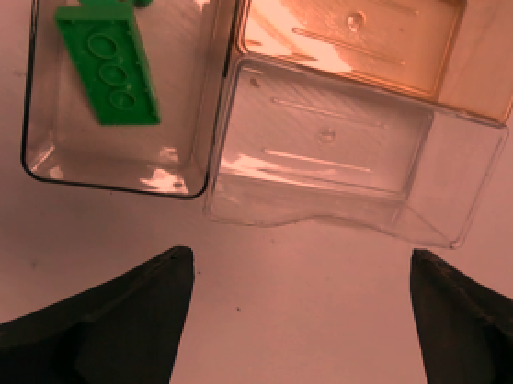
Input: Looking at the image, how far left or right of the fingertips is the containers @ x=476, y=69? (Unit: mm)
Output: right 106
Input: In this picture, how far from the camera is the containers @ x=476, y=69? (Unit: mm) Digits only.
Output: 279
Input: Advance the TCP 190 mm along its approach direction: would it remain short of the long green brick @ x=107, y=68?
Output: No.
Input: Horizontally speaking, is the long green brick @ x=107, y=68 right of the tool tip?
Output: No.
